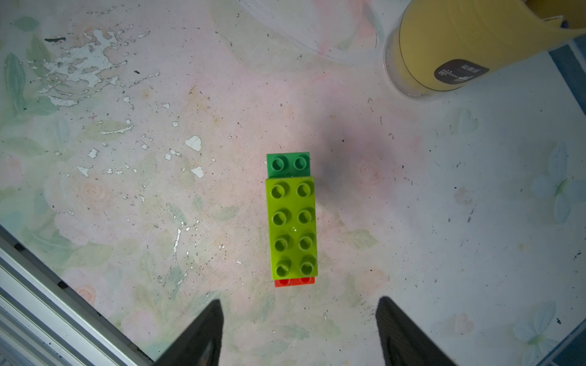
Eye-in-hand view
does the point at 111,177 sit closer to the lens than the green brick at 287,165 does
1: No 2: Yes
1
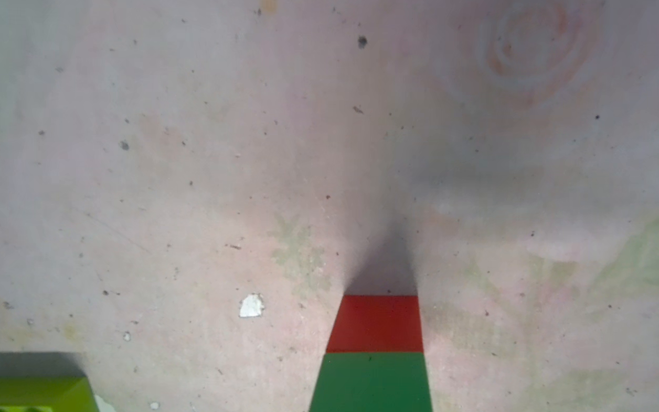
does the point at 55,288 sit closer to the lens than the red brick at 376,324 does
1: No 2: Yes
1
